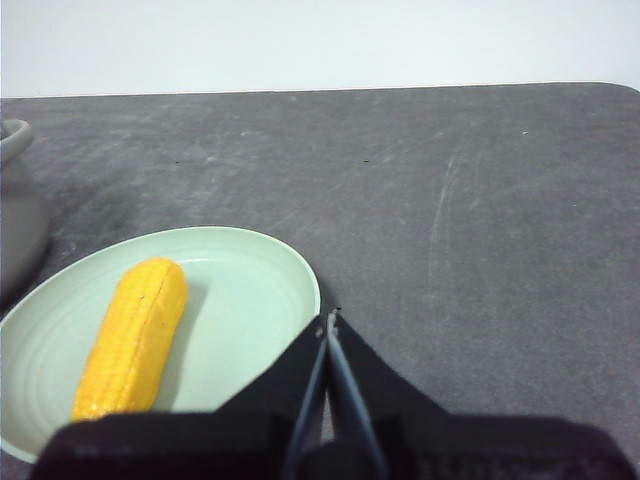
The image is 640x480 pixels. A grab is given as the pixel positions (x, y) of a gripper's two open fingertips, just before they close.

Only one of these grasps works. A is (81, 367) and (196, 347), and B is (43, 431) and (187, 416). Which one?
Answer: A

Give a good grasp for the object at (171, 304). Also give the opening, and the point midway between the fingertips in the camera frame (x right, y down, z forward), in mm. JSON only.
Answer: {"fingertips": [[70, 373], [211, 324]], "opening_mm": 83, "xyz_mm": [-112, 67, 277]}

